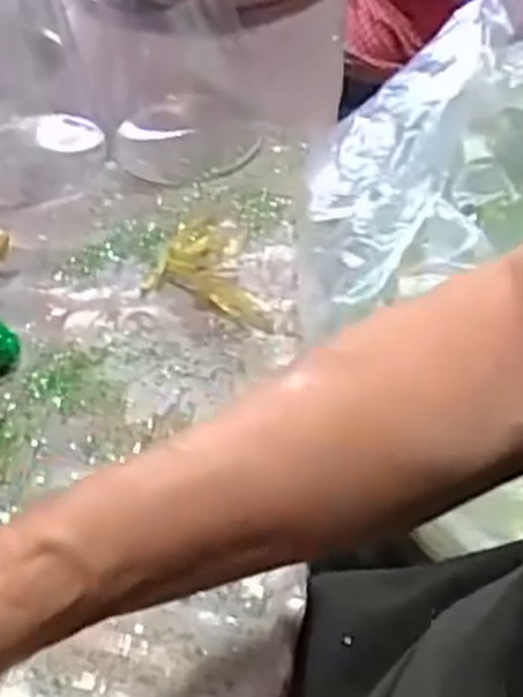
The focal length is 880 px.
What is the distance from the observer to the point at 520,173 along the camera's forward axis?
68.9cm

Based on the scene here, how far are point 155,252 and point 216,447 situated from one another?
38.4 centimetres

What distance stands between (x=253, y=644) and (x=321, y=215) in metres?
0.28

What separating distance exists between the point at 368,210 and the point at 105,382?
20.0 centimetres

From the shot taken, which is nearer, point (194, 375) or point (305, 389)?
point (305, 389)

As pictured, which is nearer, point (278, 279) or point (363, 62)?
point (278, 279)

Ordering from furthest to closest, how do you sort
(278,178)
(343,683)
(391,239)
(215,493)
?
(278,178)
(391,239)
(343,683)
(215,493)

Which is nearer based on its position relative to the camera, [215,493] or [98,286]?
[215,493]

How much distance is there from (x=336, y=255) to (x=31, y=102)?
0.35 m

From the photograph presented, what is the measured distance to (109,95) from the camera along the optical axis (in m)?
0.74

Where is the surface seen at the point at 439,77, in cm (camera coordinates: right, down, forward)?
(12.4, -19.0, 63.3)

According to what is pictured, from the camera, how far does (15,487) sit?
0.50 meters

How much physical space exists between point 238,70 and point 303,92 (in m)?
0.06

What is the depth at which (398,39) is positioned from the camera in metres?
1.10

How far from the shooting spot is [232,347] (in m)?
0.57

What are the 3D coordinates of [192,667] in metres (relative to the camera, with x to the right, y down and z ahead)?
(-0.034, 0.157, 0.431)

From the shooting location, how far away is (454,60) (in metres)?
0.65

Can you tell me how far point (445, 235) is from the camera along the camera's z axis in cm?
57.1

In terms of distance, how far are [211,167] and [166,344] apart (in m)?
0.18

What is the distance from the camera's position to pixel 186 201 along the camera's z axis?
0.67 metres

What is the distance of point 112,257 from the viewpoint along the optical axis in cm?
63.6

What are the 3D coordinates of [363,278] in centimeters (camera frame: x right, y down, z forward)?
(5.8, -4.1, 51.8)

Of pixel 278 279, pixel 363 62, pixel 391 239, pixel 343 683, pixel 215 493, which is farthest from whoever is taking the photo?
pixel 363 62
